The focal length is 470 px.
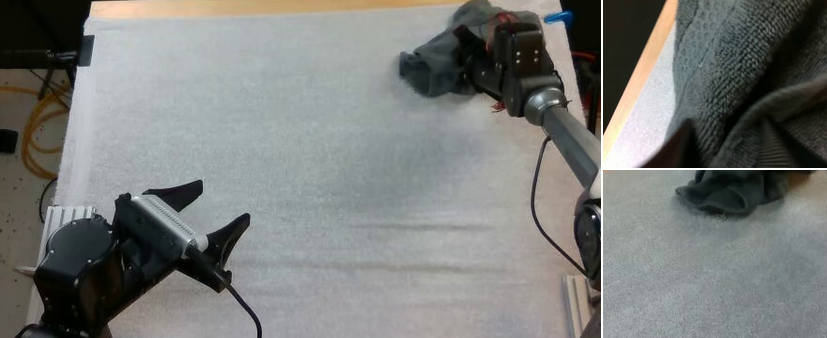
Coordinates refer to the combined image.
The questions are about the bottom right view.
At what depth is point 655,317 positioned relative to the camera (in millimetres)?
513

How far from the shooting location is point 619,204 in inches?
25.99

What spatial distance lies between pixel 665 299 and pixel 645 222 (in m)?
0.145

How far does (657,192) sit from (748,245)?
167 millimetres

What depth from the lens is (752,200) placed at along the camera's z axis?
628mm

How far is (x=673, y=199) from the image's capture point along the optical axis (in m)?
0.680

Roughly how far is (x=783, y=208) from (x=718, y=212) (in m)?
0.098

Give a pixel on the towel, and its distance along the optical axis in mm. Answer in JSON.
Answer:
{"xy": [731, 181], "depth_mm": 611}

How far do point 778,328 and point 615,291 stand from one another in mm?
189

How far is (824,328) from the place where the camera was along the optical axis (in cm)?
51.8

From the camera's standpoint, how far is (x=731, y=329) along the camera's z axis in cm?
50.7

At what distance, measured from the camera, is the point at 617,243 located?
59.9 cm

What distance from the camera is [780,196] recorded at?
70.2 centimetres

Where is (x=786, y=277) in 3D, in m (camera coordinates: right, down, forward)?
(0.088, 0.029, 0.575)

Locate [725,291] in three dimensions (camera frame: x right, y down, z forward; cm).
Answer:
(1.3, 4.5, 54.9)
